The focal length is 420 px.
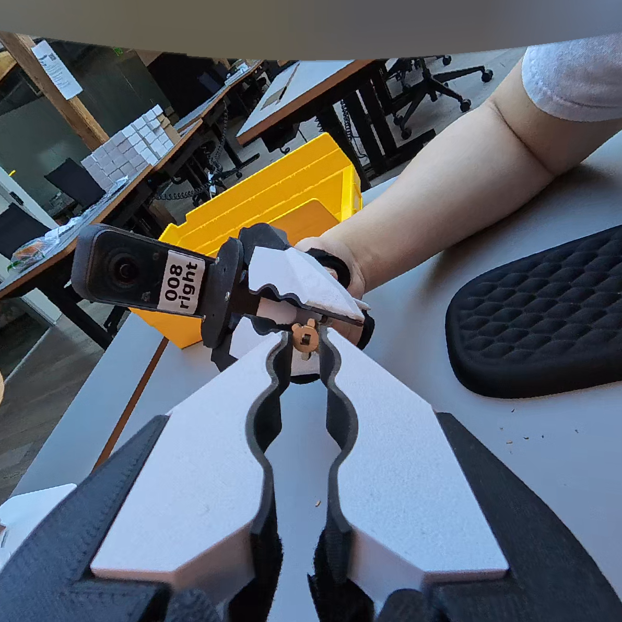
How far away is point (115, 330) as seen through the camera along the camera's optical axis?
3026 millimetres

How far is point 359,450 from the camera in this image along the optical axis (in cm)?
8.2

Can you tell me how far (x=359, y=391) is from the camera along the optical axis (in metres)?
0.100

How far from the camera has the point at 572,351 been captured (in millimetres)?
249

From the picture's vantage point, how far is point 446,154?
1.292 ft

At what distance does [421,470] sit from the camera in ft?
0.254

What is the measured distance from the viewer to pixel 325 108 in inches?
66.86

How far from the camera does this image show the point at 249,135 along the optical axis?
1.697 meters

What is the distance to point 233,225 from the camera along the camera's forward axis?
26.30 inches

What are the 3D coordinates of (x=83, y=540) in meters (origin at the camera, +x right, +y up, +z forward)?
(-0.037, -0.038, 0.063)

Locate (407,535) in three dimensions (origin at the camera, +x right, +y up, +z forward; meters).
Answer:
(0.016, -0.037, 0.064)

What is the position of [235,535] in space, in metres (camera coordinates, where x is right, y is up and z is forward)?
(-0.012, -0.037, 0.064)

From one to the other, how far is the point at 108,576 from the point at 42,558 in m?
0.012
